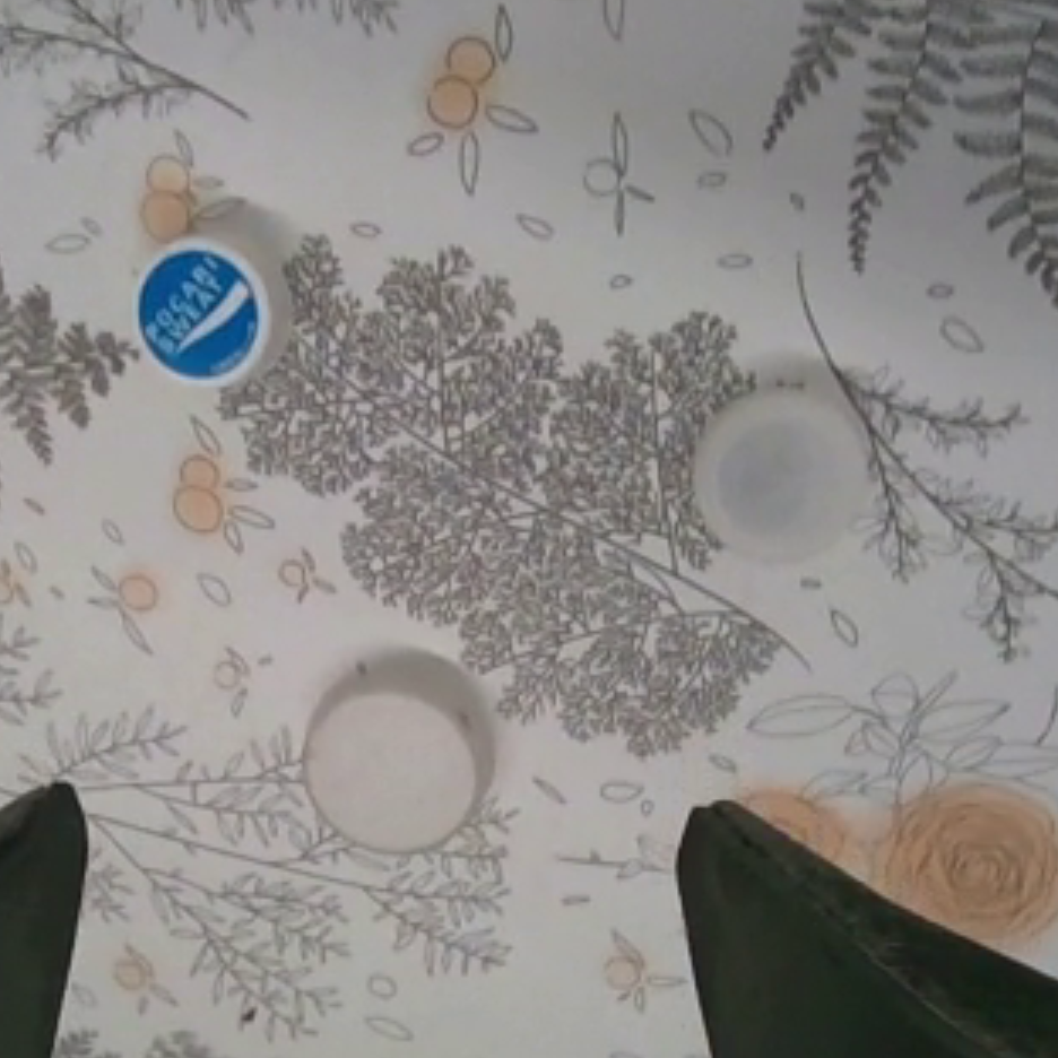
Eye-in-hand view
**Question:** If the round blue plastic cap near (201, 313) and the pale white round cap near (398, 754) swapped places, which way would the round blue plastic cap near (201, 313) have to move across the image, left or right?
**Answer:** right

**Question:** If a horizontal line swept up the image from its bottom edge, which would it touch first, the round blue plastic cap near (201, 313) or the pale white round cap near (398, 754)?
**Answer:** the pale white round cap

